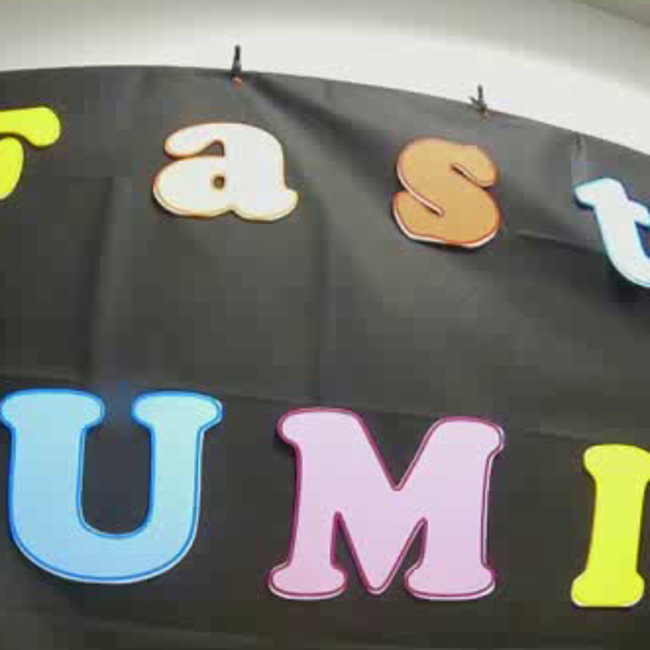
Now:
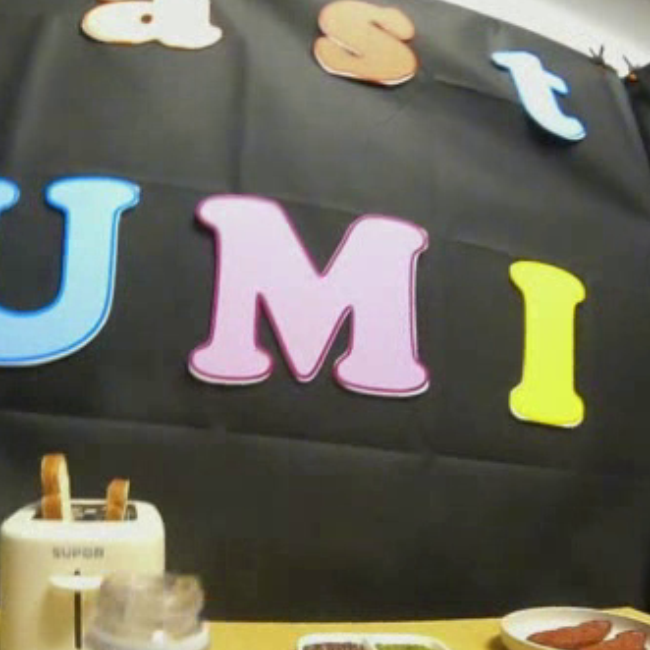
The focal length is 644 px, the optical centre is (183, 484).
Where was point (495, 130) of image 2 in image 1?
[577, 285]
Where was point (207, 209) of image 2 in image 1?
[288, 424]
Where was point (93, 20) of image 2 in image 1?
[164, 185]
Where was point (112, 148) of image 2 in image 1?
[193, 345]
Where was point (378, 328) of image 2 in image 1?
[449, 538]
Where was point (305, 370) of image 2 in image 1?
[377, 583]
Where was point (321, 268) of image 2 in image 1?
[397, 481]
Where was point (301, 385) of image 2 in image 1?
[373, 597]
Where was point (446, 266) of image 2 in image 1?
[521, 463]
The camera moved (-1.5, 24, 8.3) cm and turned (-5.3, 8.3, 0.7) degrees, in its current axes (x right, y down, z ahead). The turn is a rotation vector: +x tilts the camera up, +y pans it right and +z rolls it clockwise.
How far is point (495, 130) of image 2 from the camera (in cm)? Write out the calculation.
In image 1: (577, 285)
Lens distortion: too large to triangulate
Depth ≈ 89.0 cm
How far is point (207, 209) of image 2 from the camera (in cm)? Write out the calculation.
In image 1: (288, 424)
Lens distortion: too large to triangulate
Depth ≈ 78.9 cm
